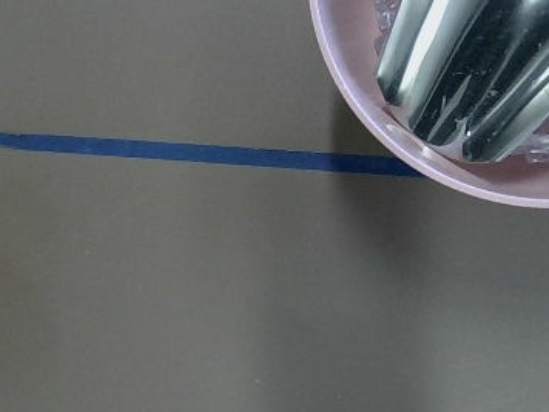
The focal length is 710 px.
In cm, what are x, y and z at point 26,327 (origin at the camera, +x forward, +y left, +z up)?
(43.9, 14.4, -7.2)

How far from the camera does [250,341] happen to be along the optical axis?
405 millimetres

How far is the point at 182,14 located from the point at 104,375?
0.213 m

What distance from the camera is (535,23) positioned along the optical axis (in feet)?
0.970

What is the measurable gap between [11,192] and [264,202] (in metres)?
0.154

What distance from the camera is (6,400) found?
0.441 metres

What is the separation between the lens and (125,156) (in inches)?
16.77

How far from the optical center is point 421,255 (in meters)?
0.381

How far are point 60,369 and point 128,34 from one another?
0.199 meters

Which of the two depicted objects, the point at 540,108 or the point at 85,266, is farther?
the point at 85,266

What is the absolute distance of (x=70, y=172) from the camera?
434mm

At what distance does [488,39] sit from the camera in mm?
302

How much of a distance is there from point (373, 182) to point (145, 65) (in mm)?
149

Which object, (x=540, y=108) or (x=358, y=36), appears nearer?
(x=540, y=108)

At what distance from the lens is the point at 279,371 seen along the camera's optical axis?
40.0 centimetres

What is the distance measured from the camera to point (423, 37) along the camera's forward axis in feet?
1.011

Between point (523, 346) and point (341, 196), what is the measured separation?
12.7 cm

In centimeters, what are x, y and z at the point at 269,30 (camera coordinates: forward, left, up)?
(40.6, 0.3, 9.9)

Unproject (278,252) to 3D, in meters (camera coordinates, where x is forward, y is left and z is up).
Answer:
(0.402, -0.002, -0.026)

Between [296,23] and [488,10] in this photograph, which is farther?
[296,23]

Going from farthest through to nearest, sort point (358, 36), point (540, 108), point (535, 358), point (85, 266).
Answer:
point (85, 266), point (535, 358), point (358, 36), point (540, 108)

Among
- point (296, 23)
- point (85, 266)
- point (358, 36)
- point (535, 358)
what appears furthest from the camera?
point (85, 266)

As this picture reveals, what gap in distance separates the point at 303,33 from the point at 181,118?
8.5cm
